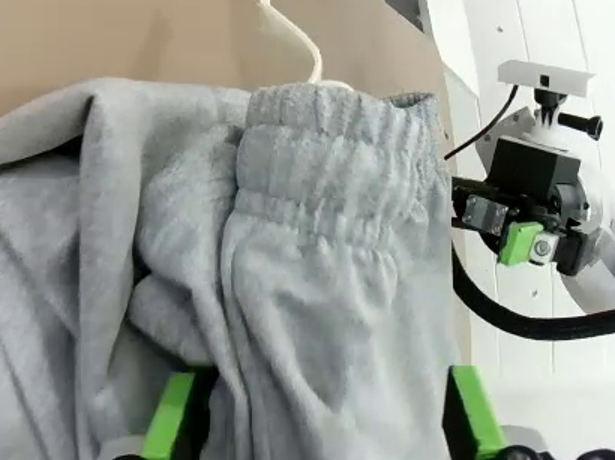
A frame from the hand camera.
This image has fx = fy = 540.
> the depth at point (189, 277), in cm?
11.3 centimeters
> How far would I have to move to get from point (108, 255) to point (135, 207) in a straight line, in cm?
1.4 centimeters
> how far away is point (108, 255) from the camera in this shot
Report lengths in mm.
117 millimeters
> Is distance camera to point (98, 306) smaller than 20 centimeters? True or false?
true
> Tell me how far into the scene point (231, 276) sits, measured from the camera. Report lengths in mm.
115 millimeters
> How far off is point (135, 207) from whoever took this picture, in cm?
12.5 centimeters
